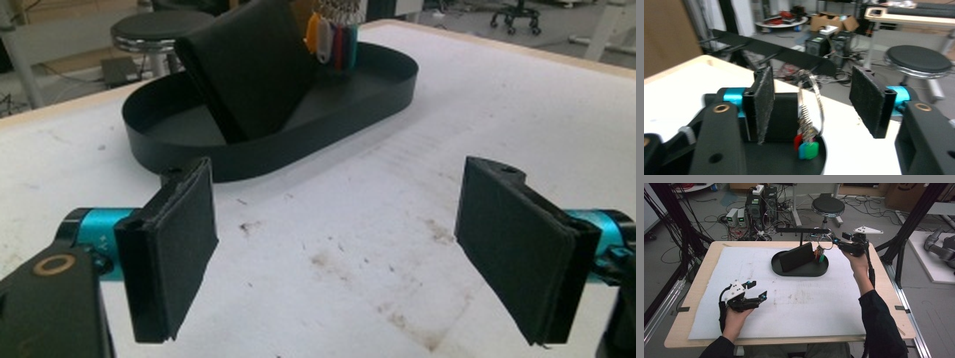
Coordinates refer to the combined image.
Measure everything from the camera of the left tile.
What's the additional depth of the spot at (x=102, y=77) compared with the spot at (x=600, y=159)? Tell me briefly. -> The spot at (x=102, y=77) is 171.3 cm farther back.
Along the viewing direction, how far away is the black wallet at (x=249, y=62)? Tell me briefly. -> Around 29.8 cm.
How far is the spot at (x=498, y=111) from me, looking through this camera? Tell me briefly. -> Depth: 37.3 cm.
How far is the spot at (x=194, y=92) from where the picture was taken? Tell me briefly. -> It's 36.1 cm away.
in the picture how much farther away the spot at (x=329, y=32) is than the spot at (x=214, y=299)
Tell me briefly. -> By about 22.0 cm.
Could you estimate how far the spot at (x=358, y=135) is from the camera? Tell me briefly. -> Somewhere near 32.1 cm.
